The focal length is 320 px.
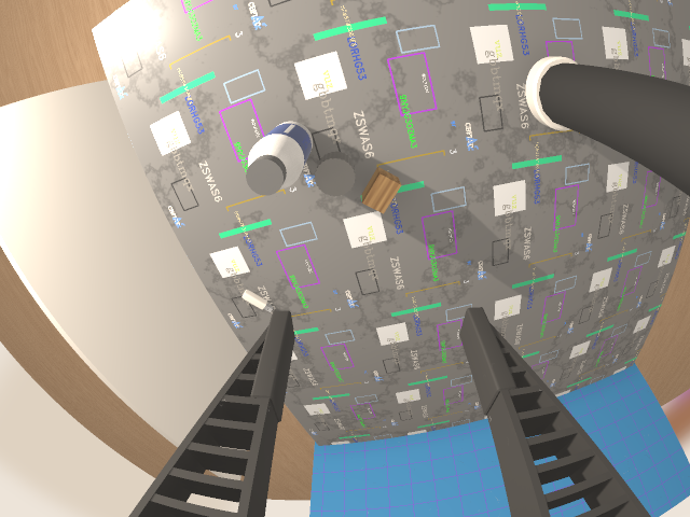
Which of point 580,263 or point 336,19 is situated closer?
point 336,19

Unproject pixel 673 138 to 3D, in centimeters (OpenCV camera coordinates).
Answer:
(20.3, -7.4, 11.6)

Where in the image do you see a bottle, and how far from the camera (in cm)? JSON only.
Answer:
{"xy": [278, 158], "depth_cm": 24.2}

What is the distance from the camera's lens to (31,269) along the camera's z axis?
0.33m

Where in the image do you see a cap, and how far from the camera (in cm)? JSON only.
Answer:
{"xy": [335, 173], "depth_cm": 33.3}

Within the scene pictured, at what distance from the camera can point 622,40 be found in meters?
0.24

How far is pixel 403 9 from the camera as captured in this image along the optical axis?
260mm

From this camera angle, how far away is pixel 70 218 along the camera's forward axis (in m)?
0.42

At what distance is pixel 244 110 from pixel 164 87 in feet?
0.35

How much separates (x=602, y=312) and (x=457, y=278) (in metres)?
0.35

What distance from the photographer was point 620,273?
0.44 m

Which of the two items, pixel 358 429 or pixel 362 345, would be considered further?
pixel 358 429

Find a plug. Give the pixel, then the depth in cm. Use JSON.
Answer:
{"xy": [257, 301], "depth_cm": 45.2}

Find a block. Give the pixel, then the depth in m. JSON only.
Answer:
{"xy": [381, 190], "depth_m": 0.345}

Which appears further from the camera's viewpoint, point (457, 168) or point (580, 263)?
point (580, 263)

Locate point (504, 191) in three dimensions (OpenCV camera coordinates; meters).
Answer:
(0.200, -0.085, 0.368)

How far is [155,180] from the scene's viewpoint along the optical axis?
0.36 metres

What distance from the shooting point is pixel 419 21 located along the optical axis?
0.27 metres

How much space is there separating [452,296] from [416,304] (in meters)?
0.06

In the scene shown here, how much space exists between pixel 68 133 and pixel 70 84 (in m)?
1.13

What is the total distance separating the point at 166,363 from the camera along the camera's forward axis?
0.60 metres
